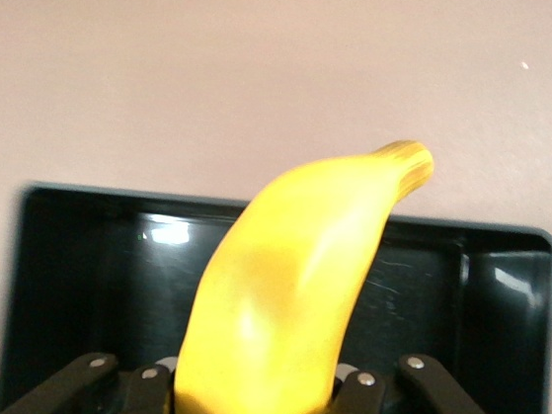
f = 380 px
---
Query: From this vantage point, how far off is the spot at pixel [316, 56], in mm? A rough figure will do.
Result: 327
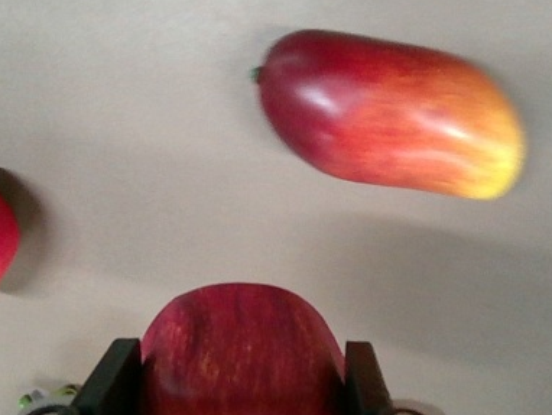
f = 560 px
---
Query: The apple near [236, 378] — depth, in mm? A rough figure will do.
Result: 138
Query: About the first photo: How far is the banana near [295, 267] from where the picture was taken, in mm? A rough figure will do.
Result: 104
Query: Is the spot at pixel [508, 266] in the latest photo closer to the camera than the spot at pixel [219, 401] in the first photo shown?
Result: No
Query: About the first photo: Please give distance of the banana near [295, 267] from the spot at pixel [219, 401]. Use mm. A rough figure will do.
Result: 40
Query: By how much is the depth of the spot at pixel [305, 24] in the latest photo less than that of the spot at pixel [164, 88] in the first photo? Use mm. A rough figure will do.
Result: 67
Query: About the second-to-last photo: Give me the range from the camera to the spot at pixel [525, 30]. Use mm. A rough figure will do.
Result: 314
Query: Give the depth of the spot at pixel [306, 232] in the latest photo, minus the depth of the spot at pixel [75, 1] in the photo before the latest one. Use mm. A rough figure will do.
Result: -46
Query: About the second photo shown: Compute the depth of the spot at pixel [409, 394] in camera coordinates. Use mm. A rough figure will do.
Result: 321
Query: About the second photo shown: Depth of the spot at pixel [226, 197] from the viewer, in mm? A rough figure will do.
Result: 304
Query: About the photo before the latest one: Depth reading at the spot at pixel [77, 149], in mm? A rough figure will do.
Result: 341
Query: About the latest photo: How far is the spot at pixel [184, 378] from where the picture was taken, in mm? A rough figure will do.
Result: 139
